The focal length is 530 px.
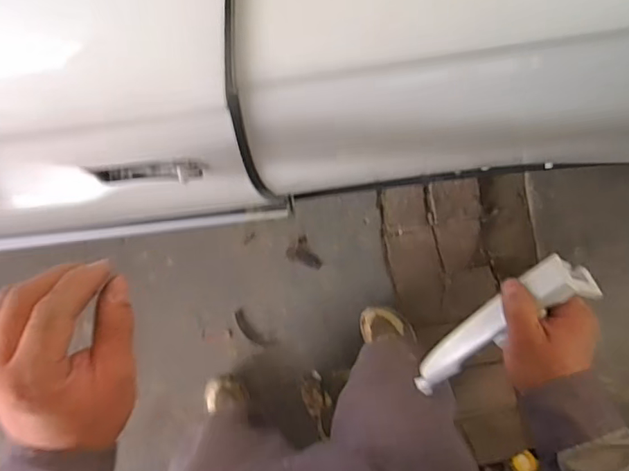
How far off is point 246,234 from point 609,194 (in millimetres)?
863

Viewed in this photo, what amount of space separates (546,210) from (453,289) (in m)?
0.295

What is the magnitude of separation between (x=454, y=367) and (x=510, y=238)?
840mm

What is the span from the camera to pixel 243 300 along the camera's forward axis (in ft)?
4.091

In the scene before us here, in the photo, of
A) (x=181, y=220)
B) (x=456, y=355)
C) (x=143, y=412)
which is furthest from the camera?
(x=143, y=412)

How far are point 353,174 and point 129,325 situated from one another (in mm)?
956

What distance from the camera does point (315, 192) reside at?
1.233 meters

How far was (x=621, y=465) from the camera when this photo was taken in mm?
394

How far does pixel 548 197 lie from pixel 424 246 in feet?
1.066

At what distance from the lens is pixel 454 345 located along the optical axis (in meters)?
0.506

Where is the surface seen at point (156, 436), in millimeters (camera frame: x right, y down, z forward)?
(-359, 456, 1191)

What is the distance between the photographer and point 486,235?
1.281 metres

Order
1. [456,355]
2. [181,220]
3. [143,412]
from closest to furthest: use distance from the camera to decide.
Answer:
[456,355] → [181,220] → [143,412]

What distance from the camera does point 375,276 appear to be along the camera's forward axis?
4.106 ft

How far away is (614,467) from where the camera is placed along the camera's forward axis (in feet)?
1.296

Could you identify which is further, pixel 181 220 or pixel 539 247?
pixel 539 247

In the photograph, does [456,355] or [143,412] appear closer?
[456,355]

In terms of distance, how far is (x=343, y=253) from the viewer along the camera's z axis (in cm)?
125.3

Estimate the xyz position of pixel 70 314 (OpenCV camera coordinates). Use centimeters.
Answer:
(-13.4, 4.3, 28.8)

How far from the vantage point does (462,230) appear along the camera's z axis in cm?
126.2

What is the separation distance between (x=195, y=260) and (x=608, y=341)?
1.022m

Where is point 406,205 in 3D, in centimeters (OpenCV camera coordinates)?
(22.1, -7.2, 125.4)

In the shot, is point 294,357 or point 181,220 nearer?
point 181,220
